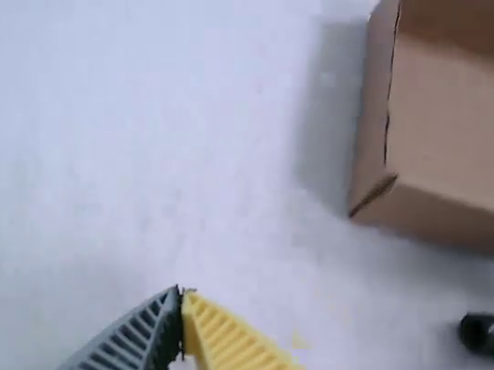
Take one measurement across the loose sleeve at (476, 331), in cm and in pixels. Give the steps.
Real size ≈ 1.8 cm
Edges: (476, 313), (476, 355)
Apparent size = 355 - 313 = 42 px
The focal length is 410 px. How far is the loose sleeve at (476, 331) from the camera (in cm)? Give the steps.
Depth = focal length × real size / apparent size = 410 × 1.8 / 42 = 17.6 cm
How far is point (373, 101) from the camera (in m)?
0.204
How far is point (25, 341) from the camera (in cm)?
15.7
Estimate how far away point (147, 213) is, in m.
0.184
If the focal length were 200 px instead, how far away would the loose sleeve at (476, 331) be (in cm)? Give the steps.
Depth = focal length × real size / apparent size = 200 × 1.8 / 42 = 8.6 cm
